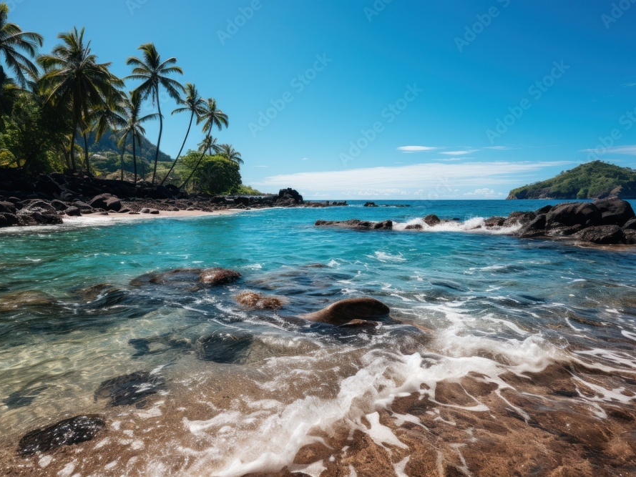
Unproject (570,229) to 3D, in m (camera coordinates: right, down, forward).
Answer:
(13.55, -0.49, 16.49)

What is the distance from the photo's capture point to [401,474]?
6.96ft

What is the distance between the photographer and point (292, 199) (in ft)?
235

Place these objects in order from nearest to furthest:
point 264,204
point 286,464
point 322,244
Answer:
1. point 286,464
2. point 322,244
3. point 264,204

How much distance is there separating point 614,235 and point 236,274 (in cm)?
1689

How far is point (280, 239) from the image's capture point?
17.2 m

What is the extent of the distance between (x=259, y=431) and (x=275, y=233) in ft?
59.9

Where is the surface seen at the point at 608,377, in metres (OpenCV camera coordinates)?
(3.12, 1.50, 3.28)

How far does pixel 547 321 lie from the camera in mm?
5015

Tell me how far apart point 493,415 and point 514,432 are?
0.25 metres

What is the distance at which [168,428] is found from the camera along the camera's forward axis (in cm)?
260

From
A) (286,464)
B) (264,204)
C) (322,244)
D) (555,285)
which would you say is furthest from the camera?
(264,204)

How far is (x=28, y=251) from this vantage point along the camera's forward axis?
10889mm

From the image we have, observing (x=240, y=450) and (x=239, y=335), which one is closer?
(x=240, y=450)

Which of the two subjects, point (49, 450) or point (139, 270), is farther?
point (139, 270)

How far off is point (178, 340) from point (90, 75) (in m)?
37.6

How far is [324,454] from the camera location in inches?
91.3

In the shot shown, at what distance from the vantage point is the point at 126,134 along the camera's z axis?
47530mm

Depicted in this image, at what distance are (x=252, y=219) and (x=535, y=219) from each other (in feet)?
77.9

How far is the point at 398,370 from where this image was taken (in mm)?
3540

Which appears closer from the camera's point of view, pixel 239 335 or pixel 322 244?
pixel 239 335

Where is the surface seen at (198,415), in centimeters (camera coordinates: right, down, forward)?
(-101, 151, 275)

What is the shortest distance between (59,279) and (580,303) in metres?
11.1
